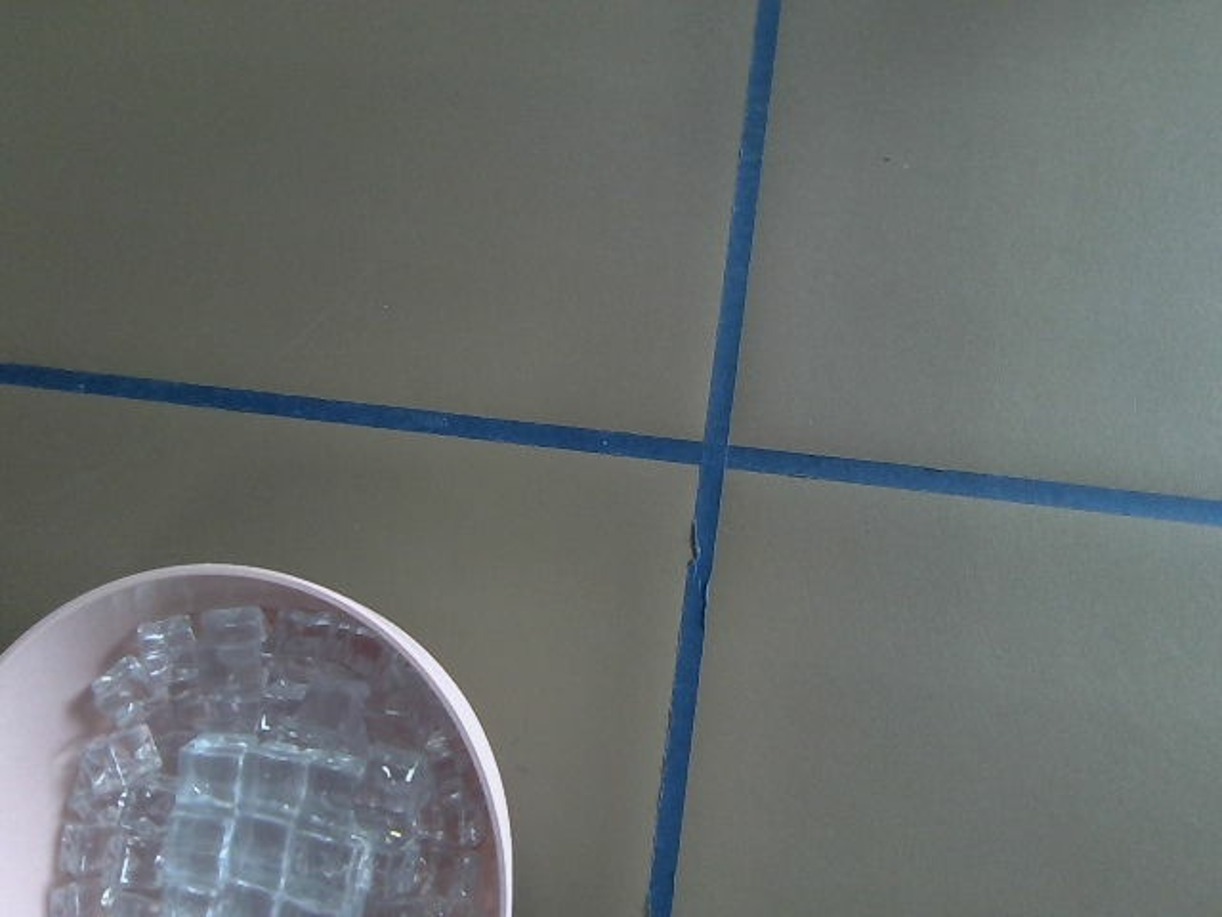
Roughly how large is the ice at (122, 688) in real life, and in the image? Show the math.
Real size ≈ 2.2 cm
Endpoints: (108, 671), (145, 715)
Apparent size = √((145 - 108)² + (715 - 671)²) = 57 px
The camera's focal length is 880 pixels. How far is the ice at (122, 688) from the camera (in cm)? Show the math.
Distance = focal length · real size / apparent size = 880 · 2.2 / 57 = 34.0 cm
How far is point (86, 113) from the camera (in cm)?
42.1
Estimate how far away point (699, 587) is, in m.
0.369
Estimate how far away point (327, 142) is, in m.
0.407
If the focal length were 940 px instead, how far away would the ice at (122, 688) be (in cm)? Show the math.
Distance = focal length · real size / apparent size = 940 · 2.2 / 57 = 36.3 cm
